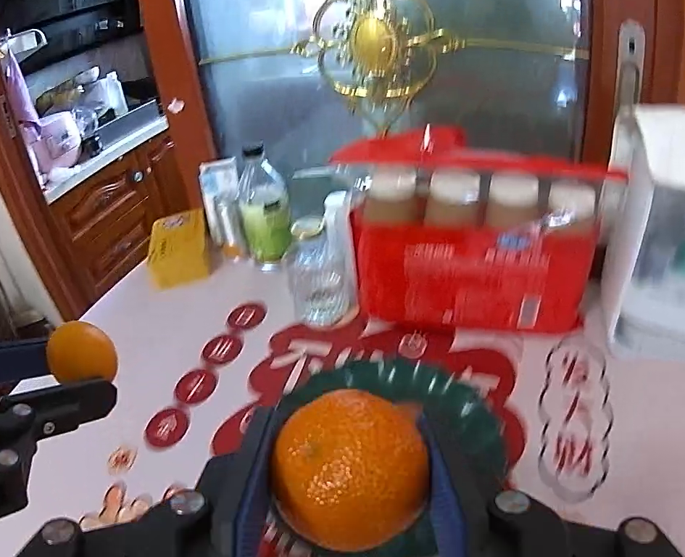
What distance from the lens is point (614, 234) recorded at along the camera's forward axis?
462mm

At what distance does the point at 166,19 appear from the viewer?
1.942 ft

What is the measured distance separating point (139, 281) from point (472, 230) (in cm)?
56.9

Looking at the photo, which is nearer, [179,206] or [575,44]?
[575,44]

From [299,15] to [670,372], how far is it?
2.287 ft

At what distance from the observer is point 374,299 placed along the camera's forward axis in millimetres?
549

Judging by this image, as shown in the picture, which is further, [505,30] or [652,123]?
[505,30]

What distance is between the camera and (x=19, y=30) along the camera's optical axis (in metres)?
1.305

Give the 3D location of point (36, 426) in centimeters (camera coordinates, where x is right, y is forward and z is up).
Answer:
(-10.4, 11.8, -4.8)

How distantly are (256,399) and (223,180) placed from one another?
0.403 meters

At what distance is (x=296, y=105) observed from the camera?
2.147 feet

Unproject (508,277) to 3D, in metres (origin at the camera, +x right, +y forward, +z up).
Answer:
(0.186, 0.473, 0.002)

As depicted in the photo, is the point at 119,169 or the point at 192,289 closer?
the point at 192,289

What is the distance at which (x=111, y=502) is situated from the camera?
0.384 metres

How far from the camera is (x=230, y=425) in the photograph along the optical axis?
464 mm

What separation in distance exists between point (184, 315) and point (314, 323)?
204 mm

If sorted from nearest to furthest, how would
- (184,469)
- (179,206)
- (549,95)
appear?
(184,469), (549,95), (179,206)

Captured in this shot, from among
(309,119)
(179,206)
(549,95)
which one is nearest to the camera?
(549,95)

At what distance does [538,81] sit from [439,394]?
0.421m

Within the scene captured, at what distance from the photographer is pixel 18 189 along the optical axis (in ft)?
3.398

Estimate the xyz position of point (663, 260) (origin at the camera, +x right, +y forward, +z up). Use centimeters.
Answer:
(34.1, 38.2, 2.5)

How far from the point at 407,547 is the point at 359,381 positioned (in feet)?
0.633

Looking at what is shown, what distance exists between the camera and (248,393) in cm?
50.0
